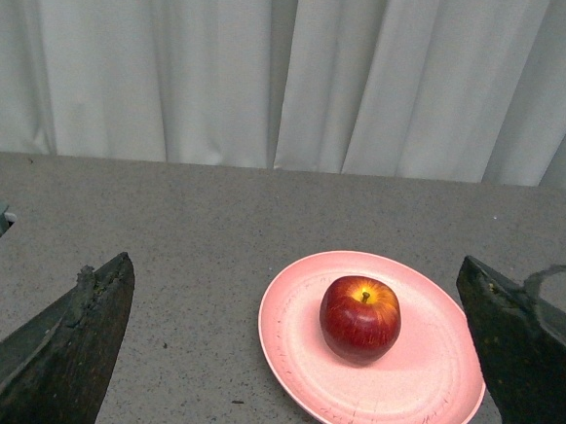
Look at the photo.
The width across the apple at x=361, y=318 works out to 3.0 inches.
From the lens, the apple at x=361, y=318 is about 14.0 inches away.
